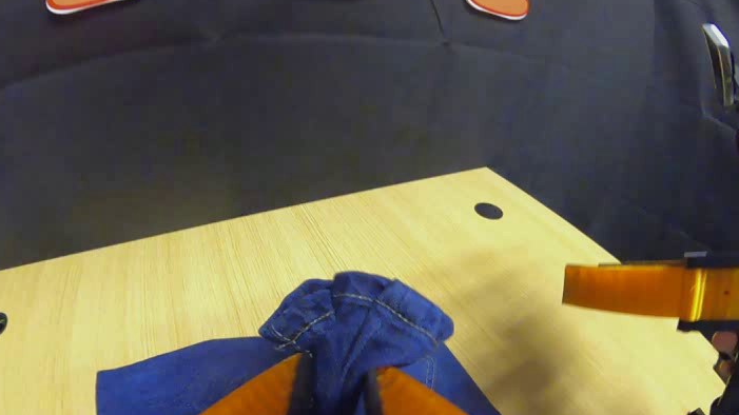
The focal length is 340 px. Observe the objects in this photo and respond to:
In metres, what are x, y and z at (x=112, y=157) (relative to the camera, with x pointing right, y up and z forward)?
(-0.311, 0.075, 0.321)

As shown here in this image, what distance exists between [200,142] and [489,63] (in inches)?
16.15

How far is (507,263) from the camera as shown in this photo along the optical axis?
44.5 cm

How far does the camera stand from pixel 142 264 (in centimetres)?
43.4

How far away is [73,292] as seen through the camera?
35.5cm

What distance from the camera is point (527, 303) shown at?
382 mm

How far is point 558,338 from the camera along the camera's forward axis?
330 mm

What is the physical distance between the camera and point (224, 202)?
456 millimetres

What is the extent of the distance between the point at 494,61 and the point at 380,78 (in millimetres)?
188

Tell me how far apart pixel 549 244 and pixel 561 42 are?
38.8 cm

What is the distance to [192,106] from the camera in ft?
1.06

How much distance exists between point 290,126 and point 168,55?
0.18 metres

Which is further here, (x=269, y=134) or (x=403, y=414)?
(x=269, y=134)

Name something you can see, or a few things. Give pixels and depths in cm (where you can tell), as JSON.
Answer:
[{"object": "blue jeans", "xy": [162, 383]}, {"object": "wooden table", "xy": [142, 277], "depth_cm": 41.4}, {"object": "bunched cuffs", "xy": [358, 321]}]

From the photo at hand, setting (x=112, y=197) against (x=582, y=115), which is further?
(x=582, y=115)

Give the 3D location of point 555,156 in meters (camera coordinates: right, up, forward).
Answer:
(0.432, 0.137, 0.692)

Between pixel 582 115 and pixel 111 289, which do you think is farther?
pixel 582 115

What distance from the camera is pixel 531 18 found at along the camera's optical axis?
0.38 metres
